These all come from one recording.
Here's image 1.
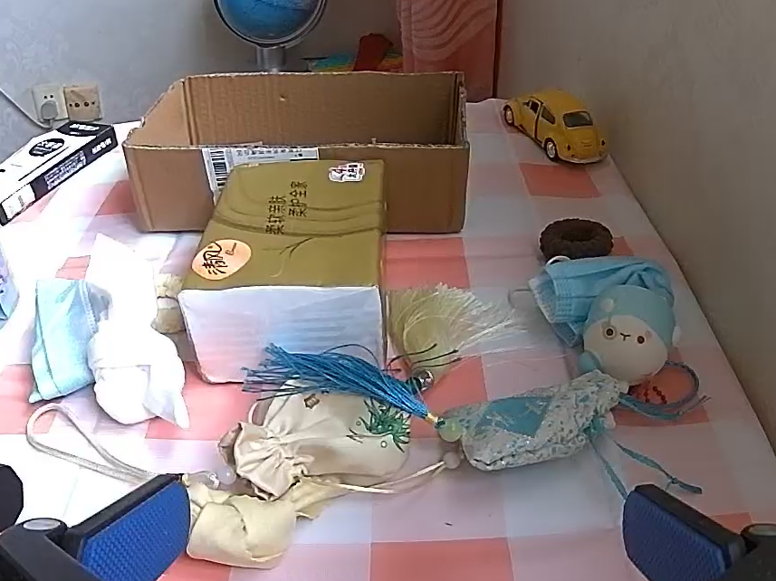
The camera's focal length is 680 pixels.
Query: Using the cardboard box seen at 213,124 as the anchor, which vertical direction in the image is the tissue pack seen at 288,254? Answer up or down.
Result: Down
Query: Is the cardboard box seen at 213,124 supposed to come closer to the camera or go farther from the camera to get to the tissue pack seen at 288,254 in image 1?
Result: Closer
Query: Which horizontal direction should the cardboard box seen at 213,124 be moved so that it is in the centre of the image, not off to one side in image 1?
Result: Right
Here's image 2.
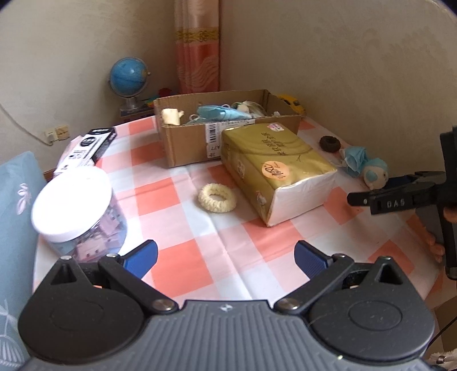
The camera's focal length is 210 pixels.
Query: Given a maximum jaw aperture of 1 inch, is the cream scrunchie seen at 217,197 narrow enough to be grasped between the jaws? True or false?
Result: False
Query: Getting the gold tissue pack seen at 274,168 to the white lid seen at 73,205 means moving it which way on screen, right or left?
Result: Left
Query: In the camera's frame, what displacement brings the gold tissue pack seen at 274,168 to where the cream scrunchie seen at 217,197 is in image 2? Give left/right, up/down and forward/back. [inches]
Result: 2.4 inches to the left; 1.2 inches down; 2.0 inches forward
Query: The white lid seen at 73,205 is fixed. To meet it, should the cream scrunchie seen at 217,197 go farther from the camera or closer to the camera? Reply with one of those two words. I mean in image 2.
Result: Closer
